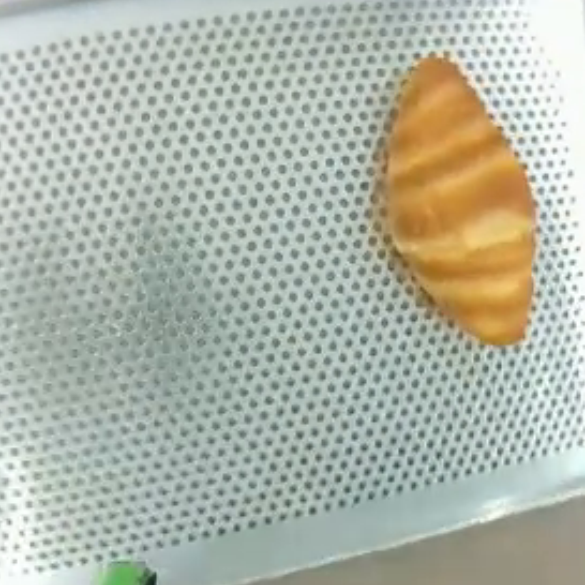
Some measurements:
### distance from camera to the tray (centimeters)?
35.7 cm.

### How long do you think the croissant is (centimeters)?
14.1 cm.

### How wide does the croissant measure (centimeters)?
7.4 cm.

